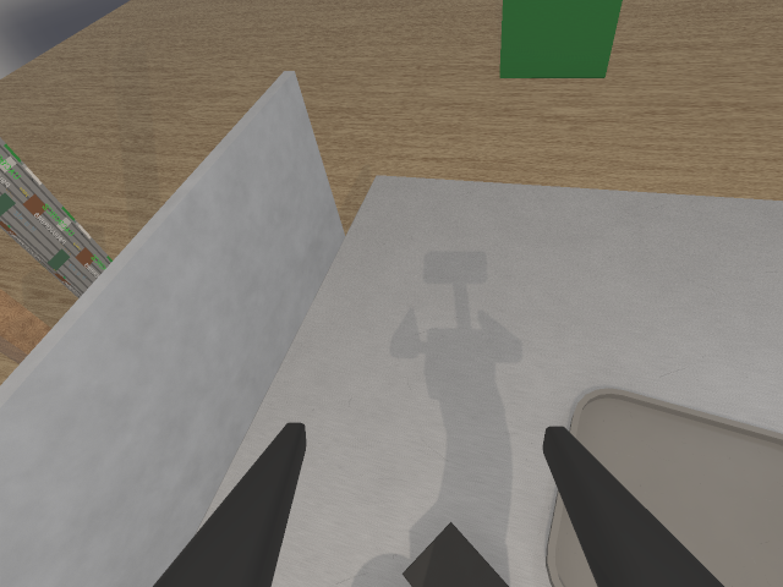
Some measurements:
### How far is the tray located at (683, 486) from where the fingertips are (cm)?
43.0 cm

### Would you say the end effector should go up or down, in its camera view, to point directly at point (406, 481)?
down

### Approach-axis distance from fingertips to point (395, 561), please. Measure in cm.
18.5 cm

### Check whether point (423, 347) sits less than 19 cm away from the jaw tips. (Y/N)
N

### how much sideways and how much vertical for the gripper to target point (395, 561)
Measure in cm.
left by 0.8 cm, down by 31.6 cm

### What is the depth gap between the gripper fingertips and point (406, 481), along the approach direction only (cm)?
25.1 cm

